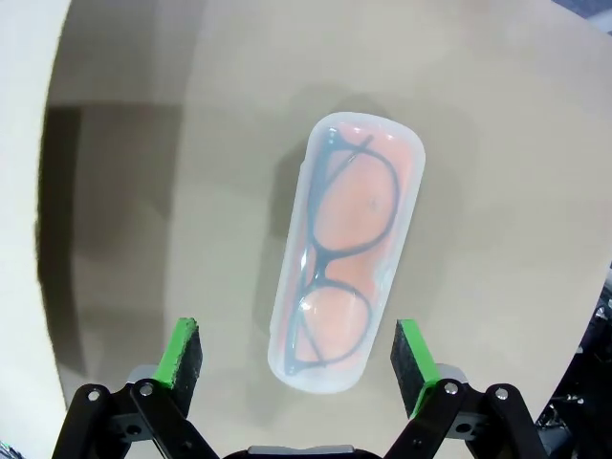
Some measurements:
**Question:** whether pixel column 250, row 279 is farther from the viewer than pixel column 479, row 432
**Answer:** Yes.

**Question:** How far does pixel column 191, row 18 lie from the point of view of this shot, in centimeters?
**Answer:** Its depth is about 17.6 cm.

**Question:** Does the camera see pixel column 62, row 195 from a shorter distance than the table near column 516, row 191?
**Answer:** No.

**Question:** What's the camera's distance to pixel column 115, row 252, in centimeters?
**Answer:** Pixel column 115, row 252 sits about 22.4 cm away.

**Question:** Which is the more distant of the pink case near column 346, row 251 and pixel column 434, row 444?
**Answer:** The pink case near column 346, row 251 lies farther out.

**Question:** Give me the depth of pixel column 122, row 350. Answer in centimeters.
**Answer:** It's roughly 25.0 cm from the lens.

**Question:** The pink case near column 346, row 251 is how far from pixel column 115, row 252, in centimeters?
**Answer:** Straight line: 16.3 cm.

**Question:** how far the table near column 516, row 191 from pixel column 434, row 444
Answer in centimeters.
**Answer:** approx 17.2 cm

